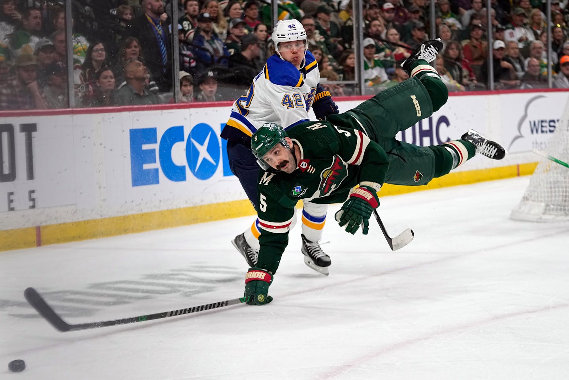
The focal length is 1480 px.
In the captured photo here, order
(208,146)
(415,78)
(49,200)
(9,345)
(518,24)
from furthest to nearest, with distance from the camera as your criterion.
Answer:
(518,24) > (208,146) > (49,200) > (415,78) > (9,345)

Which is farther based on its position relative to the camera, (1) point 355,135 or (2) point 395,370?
(1) point 355,135

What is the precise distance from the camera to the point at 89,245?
9789 millimetres

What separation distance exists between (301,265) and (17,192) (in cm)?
219

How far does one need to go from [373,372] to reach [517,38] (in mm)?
13636

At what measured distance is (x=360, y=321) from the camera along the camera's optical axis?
5.73m

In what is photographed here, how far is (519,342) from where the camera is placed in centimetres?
495

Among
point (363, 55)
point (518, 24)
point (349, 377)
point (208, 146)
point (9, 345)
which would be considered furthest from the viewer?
point (518, 24)

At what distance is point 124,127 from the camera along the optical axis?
10.7 metres

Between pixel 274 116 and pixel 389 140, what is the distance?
0.58 meters

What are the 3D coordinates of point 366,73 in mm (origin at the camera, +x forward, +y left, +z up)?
(14523, -807, 1142)

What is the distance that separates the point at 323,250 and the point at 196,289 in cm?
188

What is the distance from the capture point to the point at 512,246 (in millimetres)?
8633

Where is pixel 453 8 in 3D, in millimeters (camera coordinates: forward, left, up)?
(16344, -1867, 2003)

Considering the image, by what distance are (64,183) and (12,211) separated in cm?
58

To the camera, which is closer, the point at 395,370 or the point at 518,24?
the point at 395,370

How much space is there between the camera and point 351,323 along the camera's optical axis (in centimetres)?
568

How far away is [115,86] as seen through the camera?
10.9 meters

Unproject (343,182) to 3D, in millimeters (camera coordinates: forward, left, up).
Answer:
(6441, -260, 34)

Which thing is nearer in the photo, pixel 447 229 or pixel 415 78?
pixel 415 78

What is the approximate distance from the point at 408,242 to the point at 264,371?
1752 millimetres

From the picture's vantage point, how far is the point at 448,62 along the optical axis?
16250mm

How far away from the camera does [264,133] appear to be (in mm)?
5527
